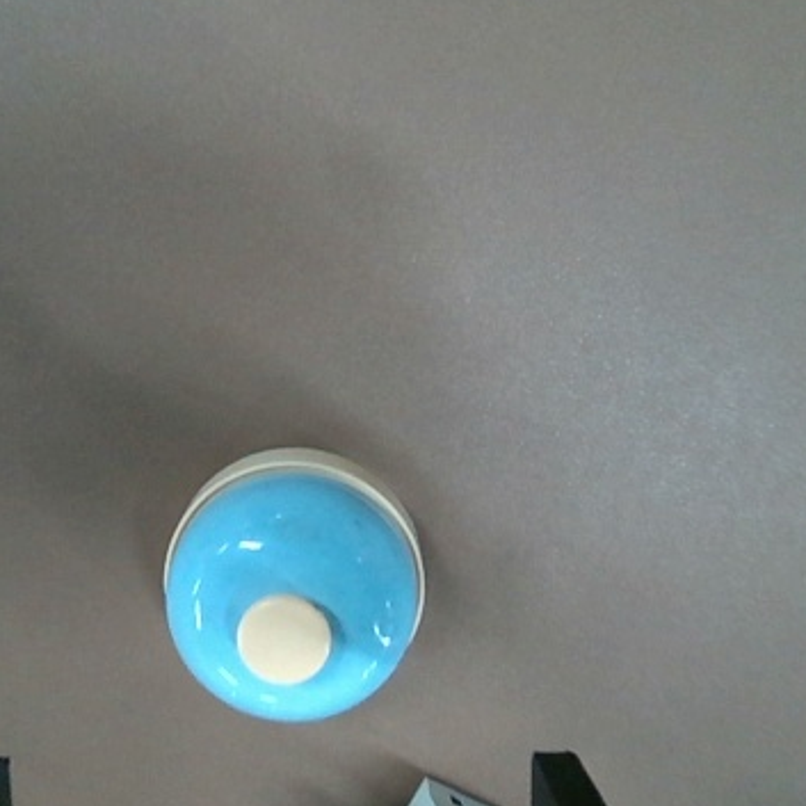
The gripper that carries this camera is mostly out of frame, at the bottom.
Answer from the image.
<question>Is the glossy blue dome-shaped bell beyond where the jaws end up after a 0.6 in advance along their pointing direction? Write 1 for yes and 0 for no.</question>
<answer>1</answer>
<question>aim check on the glossy blue dome-shaped bell, tolerance 1.8 in
Write 1 for yes and 0 for no.</question>
<answer>1</answer>
